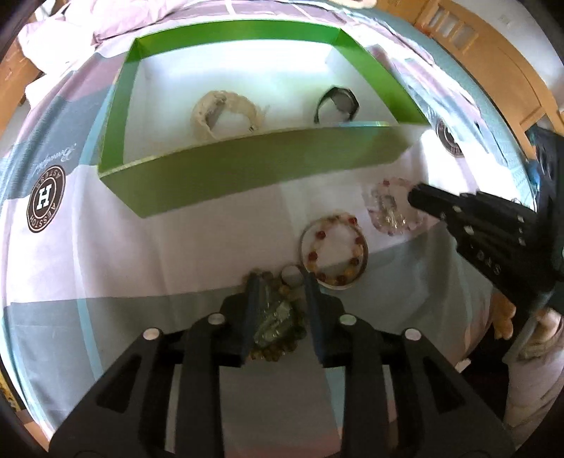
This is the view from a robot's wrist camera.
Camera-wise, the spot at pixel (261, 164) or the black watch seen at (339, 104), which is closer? the spot at pixel (261, 164)
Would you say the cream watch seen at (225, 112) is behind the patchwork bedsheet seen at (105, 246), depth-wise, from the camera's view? yes
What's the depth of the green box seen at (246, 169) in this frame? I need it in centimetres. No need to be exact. approximately 14cm
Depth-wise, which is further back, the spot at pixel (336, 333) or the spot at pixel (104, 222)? the spot at pixel (104, 222)
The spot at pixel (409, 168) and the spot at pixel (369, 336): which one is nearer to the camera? the spot at pixel (369, 336)
